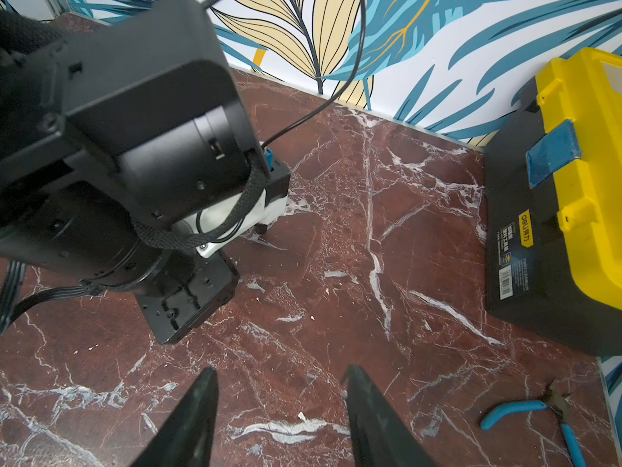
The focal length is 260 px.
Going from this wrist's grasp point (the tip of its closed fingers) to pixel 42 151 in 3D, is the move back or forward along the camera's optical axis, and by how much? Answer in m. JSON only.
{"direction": "back", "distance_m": 0.025}

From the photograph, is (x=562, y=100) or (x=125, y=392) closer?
(x=125, y=392)

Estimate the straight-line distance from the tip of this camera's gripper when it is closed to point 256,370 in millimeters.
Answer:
237

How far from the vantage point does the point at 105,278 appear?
0.429 ft

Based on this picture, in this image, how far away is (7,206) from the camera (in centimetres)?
8.0

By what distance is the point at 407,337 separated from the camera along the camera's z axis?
0.359 meters

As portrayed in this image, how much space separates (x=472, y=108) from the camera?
54.0cm

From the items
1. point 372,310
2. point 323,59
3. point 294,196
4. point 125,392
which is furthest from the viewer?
point 323,59

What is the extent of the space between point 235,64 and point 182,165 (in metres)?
0.597

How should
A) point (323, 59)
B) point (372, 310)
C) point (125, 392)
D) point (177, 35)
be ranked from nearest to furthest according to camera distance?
point (177, 35)
point (125, 392)
point (372, 310)
point (323, 59)

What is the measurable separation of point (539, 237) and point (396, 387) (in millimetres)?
240

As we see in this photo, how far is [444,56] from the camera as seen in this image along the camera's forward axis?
0.485 meters

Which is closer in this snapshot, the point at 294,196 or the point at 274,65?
the point at 294,196

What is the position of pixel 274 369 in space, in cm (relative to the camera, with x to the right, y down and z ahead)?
(-4.5, 15.0, 30.8)

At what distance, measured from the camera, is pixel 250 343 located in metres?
0.315

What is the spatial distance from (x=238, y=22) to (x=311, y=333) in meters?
0.565

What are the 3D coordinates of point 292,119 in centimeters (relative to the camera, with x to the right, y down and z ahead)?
(-3.9, -20.7, 50.6)

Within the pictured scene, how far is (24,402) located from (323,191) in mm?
441

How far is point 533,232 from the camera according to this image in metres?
0.364

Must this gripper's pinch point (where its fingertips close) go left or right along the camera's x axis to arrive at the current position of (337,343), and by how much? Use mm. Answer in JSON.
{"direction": "right", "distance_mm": 42}

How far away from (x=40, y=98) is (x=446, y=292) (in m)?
0.443

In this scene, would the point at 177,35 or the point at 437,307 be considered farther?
the point at 437,307

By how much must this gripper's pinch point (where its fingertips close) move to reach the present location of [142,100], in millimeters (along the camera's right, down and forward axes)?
(-42, -88, -19)

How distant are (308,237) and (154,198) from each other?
0.305 m

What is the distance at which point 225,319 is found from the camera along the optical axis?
1.052 ft

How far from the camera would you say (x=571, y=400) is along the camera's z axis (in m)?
0.366

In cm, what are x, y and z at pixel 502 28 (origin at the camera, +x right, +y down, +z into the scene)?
(29.3, -29.6, 43.9)
